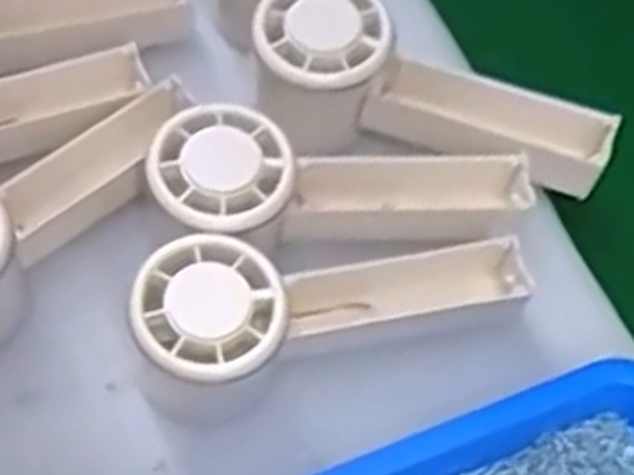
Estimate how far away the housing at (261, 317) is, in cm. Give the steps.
Endpoints: (136, 373), (517, 238)
True size ≈ 15.7 cm
Apparent size = √((517 - 136)² + (373 - 238)²) = 404 px
Focal length ≈ 1110 px
Depth = focal length × true size / apparent size = 1110 × 15.7 / 404 = 43.1 cm
